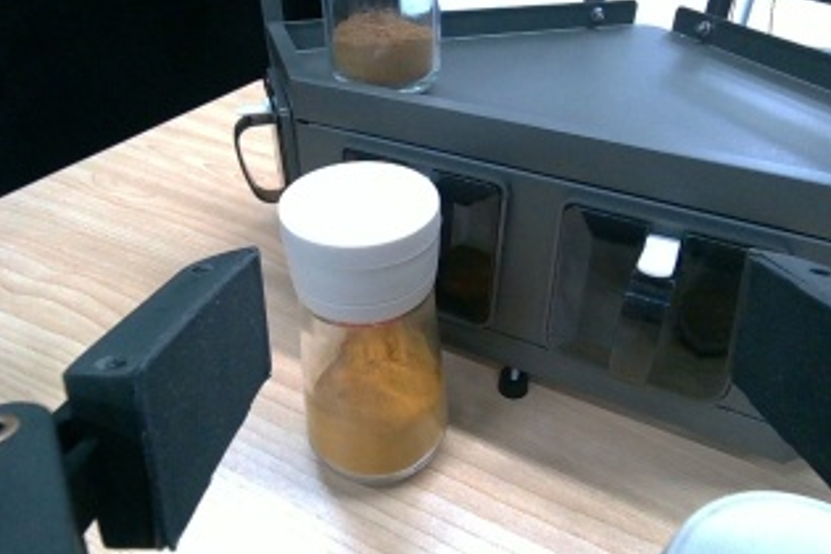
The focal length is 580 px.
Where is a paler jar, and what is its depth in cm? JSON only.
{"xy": [360, 207], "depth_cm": 19.9}
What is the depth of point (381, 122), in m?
0.26
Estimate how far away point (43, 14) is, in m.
1.09
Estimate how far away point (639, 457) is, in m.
0.28
